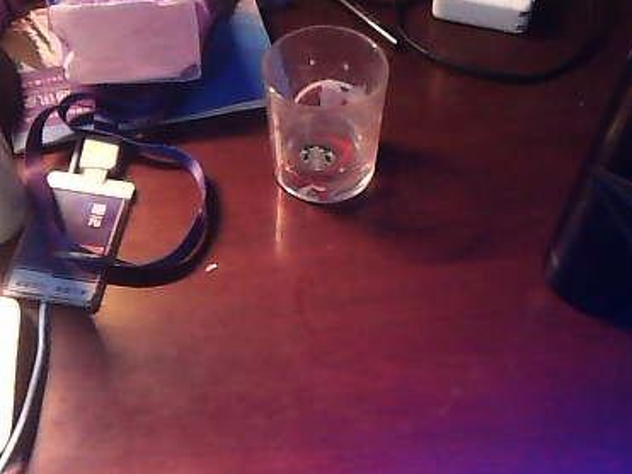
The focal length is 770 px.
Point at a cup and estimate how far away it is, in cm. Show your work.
Pixel: (324, 74)
Edge pixels: (325, 26), (325, 202)
Size in pixels = 202 - 26 = 176 px
Actual size ≈ 11.4 cm
Distance = focal length * actual size / size in pixels = 770 * 11.4 / 176 = 49.9 cm
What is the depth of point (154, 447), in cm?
44.3
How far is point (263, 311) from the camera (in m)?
0.492
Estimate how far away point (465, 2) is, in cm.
62.9
